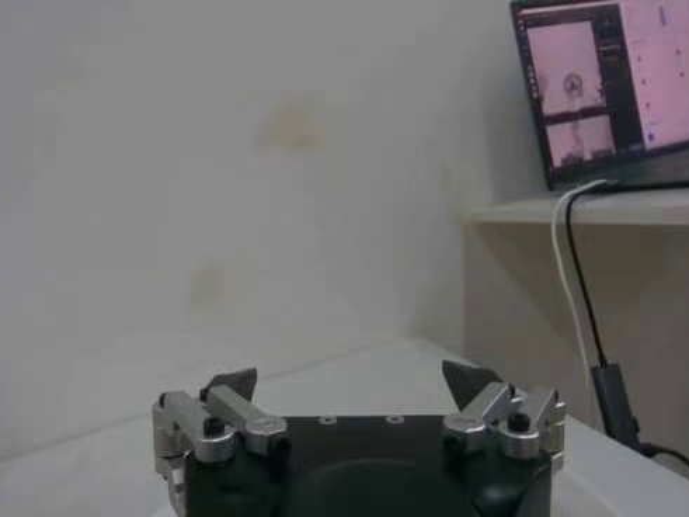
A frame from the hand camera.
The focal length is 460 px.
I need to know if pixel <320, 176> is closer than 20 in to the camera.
no
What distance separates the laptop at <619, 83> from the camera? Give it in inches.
26.7 in
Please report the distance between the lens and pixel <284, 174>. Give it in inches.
24.7 in
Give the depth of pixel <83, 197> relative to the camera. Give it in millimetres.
547 mm
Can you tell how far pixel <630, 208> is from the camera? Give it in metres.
0.427 m
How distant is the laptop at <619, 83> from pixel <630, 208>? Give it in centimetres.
35.2 cm
